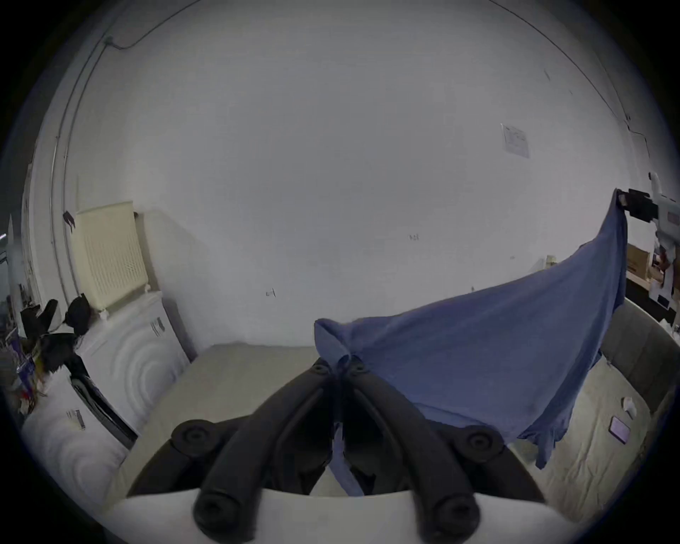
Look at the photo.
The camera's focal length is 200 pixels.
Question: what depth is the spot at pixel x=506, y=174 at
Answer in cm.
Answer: about 67.7 centimeters

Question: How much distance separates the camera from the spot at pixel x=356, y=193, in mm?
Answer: about 731 millimeters

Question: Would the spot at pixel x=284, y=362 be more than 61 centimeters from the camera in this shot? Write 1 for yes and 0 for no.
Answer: 1

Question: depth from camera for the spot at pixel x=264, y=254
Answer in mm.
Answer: about 804 millimeters

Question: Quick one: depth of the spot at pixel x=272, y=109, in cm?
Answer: about 61.0 centimeters

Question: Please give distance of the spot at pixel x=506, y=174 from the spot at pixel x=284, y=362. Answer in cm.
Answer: about 136.2 centimeters

